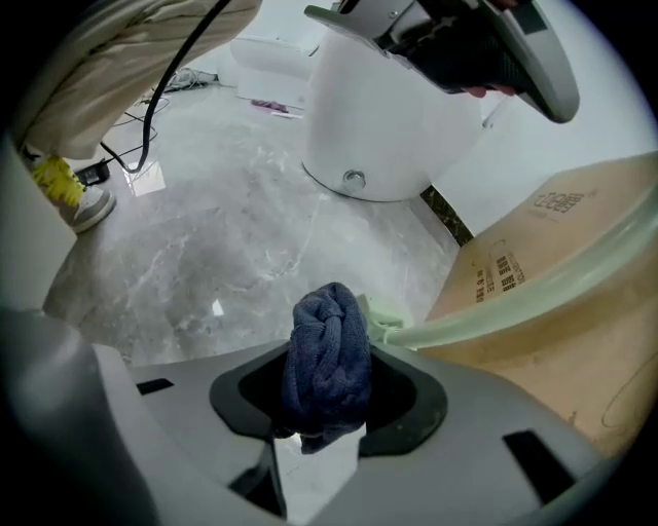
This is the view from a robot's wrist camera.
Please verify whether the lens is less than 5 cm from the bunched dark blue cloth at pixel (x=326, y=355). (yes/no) no
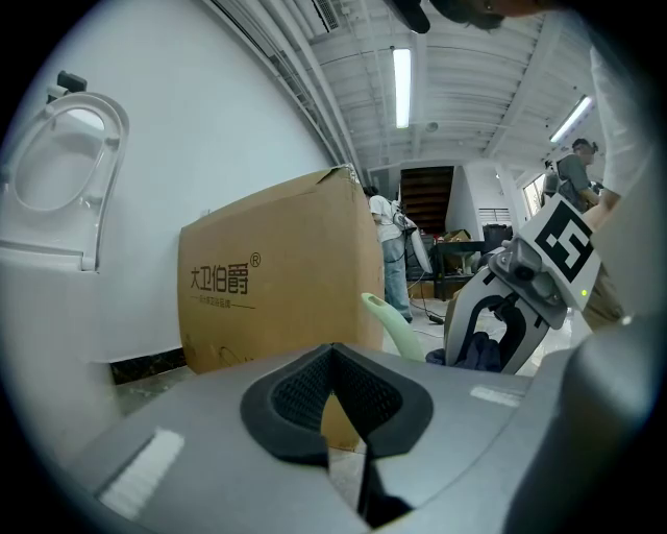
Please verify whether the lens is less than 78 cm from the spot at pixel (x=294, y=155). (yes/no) no
